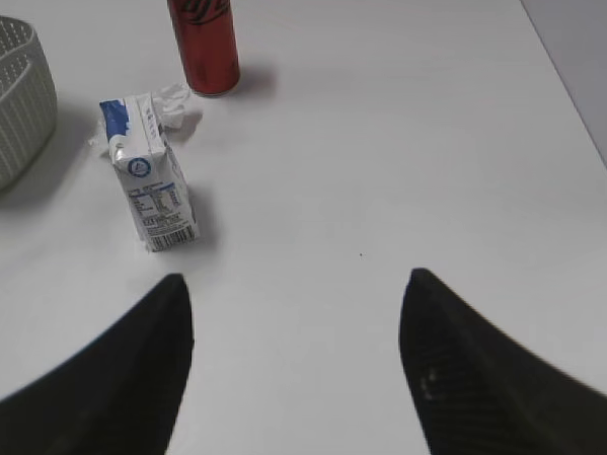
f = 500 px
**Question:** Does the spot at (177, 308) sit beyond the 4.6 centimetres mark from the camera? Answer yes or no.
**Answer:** Yes

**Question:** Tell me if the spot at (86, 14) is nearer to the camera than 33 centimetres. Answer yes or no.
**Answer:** No

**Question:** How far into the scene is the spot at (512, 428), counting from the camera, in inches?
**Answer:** 2.6 inches

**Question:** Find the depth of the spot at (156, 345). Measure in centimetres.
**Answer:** 9.5 centimetres

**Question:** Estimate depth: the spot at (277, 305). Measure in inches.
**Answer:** 13.9 inches

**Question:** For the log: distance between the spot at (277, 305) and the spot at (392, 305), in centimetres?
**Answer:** 8.1 centimetres

